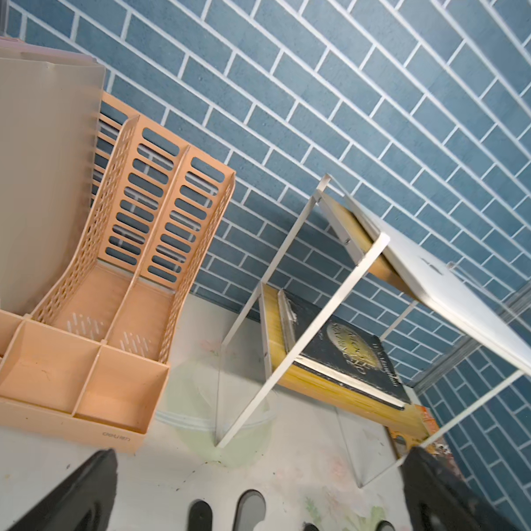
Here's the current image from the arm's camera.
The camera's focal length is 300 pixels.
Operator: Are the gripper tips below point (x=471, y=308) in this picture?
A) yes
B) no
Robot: A
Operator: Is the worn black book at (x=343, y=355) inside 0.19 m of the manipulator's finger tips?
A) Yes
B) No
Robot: B
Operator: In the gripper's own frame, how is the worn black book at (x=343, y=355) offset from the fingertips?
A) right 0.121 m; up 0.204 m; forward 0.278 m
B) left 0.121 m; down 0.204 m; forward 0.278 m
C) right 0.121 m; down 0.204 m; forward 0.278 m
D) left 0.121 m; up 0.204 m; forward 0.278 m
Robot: C
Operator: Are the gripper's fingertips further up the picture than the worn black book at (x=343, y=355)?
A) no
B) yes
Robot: A
